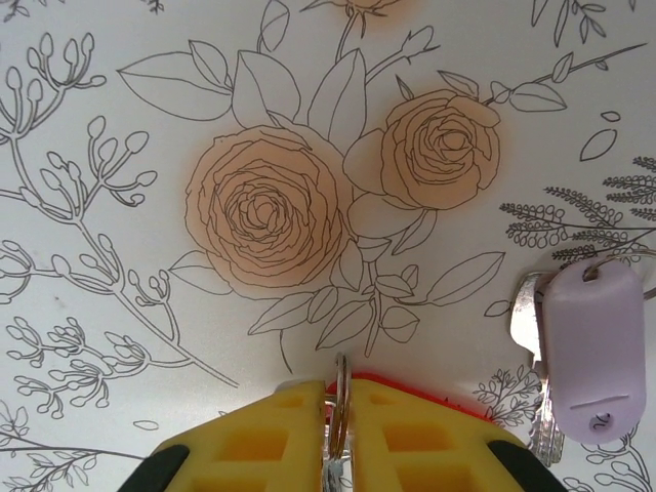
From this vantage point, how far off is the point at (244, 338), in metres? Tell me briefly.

0.101 m from the camera.

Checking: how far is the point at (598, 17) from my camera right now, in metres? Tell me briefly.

The depth is 0.081 m.

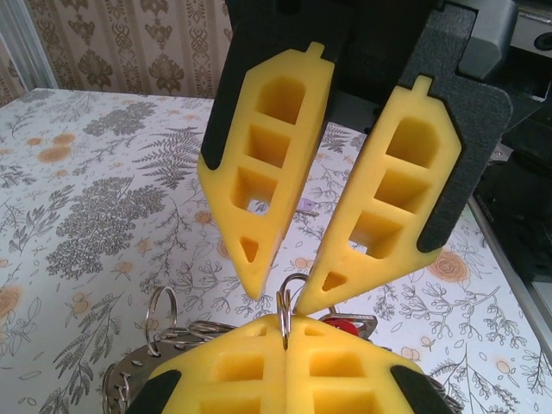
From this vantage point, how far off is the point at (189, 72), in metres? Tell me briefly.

0.632 m from the camera.

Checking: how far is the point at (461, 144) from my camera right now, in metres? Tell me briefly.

The depth is 0.078 m.

